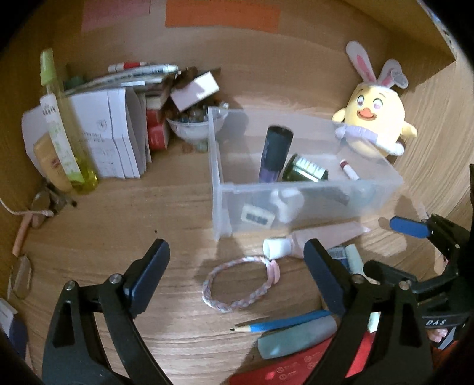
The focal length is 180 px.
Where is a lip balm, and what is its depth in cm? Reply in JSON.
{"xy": [278, 138], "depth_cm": 16.1}
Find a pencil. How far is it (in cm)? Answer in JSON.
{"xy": [270, 325], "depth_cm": 12.0}
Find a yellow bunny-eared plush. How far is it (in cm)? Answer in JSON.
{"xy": [374, 107], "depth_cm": 26.5}
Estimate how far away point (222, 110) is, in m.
0.240
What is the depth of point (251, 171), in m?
0.267
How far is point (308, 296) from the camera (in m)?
0.147
